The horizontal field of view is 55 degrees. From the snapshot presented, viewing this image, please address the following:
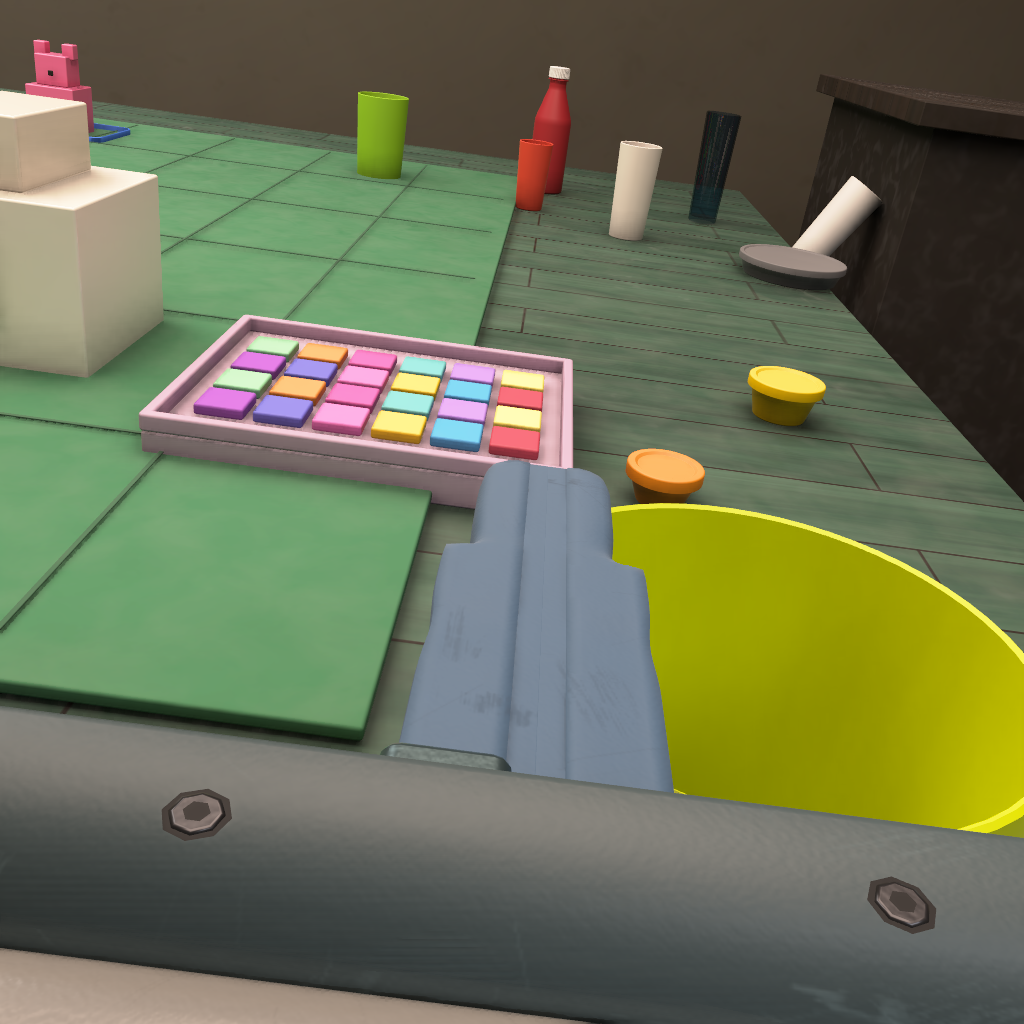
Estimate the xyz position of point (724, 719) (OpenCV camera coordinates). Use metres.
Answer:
(0.055, 0.053, 0.252)

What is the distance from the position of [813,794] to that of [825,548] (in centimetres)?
6.5

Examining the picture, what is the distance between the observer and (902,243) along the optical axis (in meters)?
1.360

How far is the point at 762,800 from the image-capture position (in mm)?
255

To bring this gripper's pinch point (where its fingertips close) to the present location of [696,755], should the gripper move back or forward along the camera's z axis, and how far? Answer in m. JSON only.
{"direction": "forward", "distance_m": 0.095}

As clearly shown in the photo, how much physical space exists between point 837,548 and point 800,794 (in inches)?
2.65

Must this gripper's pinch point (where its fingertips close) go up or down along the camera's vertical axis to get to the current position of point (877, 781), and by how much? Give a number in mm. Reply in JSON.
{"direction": "down", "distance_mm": 62}

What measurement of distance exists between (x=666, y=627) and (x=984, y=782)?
0.078m

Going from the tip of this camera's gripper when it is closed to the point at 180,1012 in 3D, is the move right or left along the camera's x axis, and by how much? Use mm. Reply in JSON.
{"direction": "left", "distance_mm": 24}

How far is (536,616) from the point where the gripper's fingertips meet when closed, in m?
0.046

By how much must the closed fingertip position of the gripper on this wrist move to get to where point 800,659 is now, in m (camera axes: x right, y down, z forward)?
(0.065, 0.035, 0.073)

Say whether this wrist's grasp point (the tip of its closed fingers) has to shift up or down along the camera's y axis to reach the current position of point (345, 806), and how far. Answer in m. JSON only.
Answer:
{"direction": "down", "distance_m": 0.021}

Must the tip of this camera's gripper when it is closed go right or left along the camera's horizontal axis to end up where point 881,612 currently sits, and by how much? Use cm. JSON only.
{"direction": "right", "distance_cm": 7.8}

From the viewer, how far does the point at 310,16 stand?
2.196 metres

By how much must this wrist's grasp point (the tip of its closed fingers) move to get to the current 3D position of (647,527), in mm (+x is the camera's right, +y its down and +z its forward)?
(27, 3, 63)

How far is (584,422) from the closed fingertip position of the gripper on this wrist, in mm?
623

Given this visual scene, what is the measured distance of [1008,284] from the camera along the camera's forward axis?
137.8cm

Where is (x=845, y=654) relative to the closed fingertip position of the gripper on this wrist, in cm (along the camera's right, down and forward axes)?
(7.3, 3.2, 6.6)

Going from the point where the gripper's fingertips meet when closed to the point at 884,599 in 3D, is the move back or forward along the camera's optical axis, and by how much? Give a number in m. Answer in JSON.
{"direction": "forward", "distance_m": 0.056}

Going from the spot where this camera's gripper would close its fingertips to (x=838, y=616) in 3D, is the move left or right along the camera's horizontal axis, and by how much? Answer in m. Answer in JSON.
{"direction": "right", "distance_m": 0.071}
